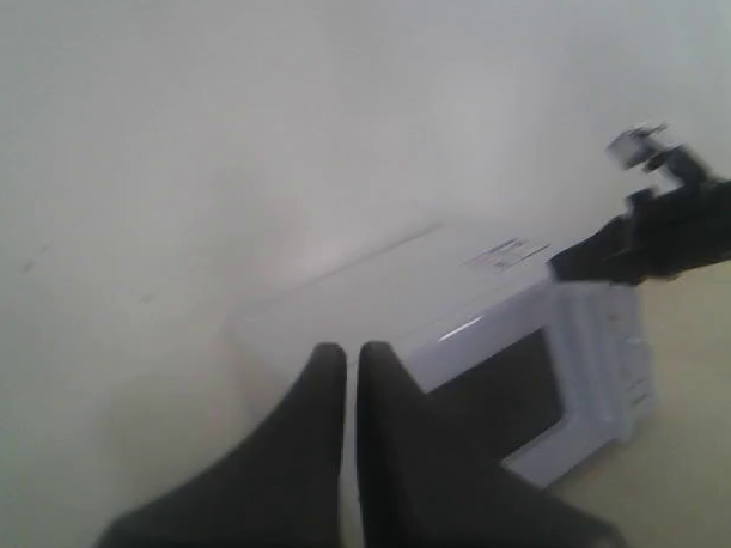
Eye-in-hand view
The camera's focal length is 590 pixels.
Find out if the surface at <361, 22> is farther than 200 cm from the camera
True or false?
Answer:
False.
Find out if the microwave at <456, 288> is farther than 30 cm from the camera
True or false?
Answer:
True.
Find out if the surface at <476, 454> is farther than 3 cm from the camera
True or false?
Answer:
True.
